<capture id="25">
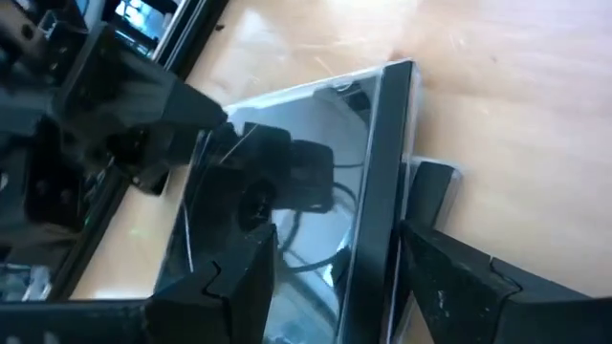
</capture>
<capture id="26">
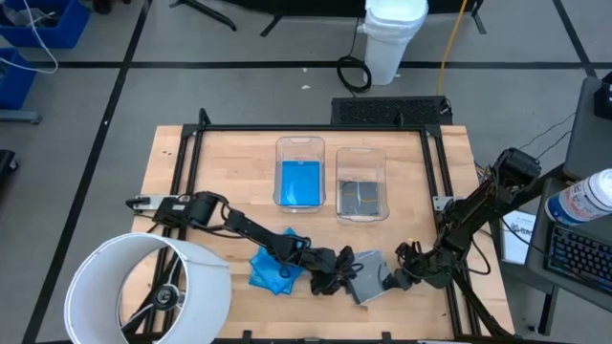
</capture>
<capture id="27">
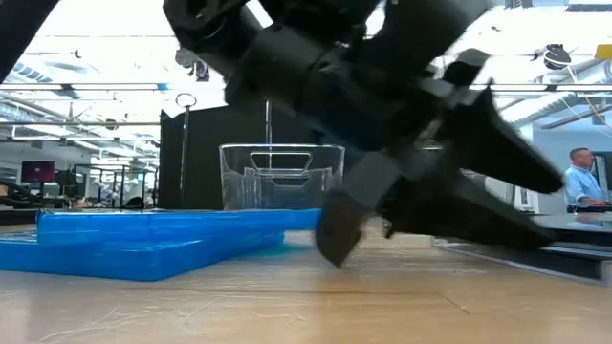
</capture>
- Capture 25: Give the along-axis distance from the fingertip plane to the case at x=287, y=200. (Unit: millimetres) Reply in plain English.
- Close to 47 mm.
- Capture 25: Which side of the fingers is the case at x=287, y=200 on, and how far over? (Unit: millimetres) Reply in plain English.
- Just about 21 mm to the left.
